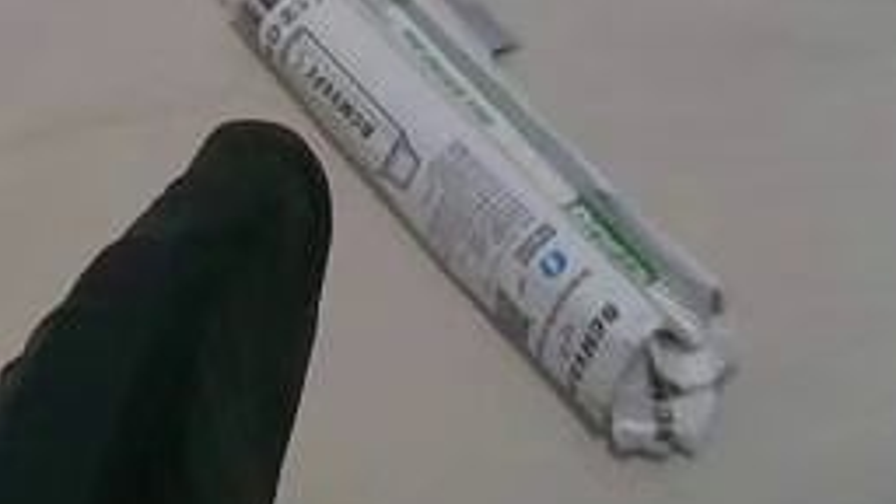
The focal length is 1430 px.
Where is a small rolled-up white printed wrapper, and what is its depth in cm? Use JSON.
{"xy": [470, 173], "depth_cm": 27.3}
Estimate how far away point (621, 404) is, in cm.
24.8
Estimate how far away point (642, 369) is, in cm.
24.9
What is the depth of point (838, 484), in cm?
24.5
